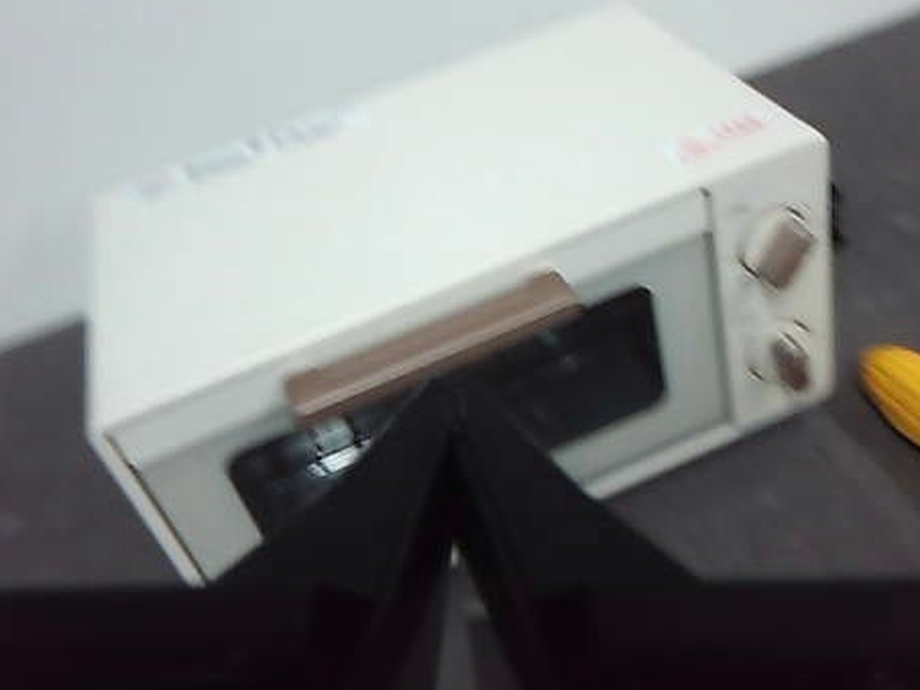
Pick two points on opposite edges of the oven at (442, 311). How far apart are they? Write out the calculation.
True size ≈ 35.6 cm
Opposite edges: (93, 442), (829, 168)
Size in the image = √((829 − 93)² + (442 − 168)²) = 785 px
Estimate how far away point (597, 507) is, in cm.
9.2
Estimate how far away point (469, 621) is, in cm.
50.4
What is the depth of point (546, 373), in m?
0.463
